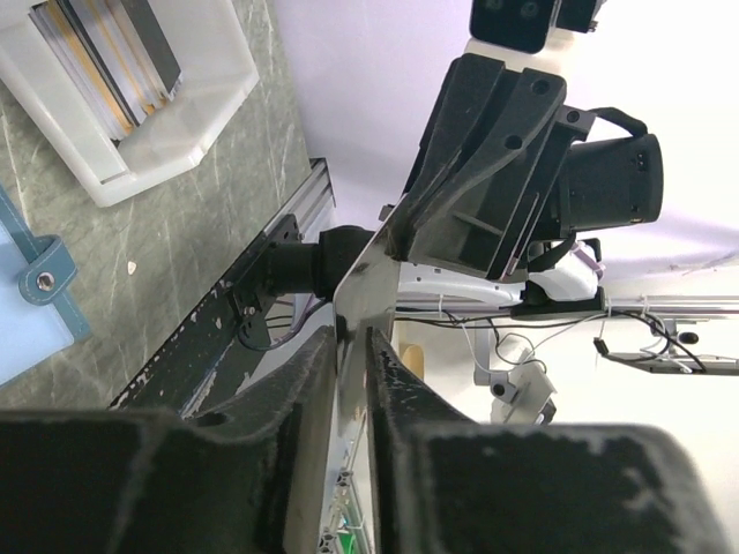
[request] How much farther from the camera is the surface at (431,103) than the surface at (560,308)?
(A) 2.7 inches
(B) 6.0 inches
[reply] (B)
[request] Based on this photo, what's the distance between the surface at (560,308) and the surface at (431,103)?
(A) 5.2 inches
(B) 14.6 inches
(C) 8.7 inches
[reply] (B)
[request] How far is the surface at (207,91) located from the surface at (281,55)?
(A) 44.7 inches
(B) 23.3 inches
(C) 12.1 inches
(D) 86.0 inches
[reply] (C)
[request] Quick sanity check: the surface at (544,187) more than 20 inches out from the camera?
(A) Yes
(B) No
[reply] (B)
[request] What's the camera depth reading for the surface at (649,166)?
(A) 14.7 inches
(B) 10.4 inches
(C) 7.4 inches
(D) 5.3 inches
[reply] (B)
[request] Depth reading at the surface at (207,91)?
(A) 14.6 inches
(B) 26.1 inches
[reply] (A)
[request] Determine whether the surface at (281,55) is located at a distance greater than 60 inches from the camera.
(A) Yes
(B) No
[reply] (B)
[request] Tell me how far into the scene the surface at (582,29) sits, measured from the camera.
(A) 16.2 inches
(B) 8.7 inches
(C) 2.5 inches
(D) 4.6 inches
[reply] (B)
